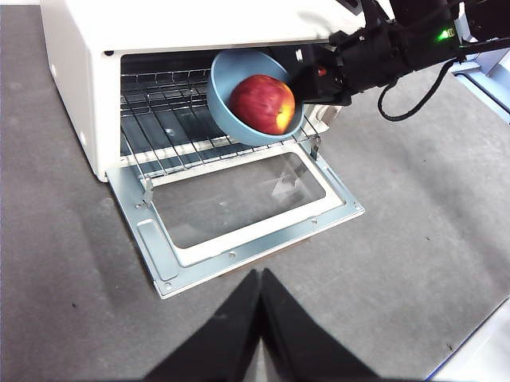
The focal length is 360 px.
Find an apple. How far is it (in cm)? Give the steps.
Position in the image: (260, 101)
Edges: (234, 89), (292, 116)
Size in the image = sqrt((292 - 234)^2 + (116 - 89)^2) = 64 px
True size ≈ 7.5 cm
Distance from the camera = focal length * true size / size in the image = 360 * 7.5 / 64 = 42.2 cm
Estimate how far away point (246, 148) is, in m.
0.515
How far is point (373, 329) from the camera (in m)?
0.440
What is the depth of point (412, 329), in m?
0.457
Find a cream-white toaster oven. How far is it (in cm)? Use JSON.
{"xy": [209, 202], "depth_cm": 47.8}
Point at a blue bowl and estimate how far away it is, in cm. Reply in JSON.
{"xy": [236, 65], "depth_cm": 43.8}
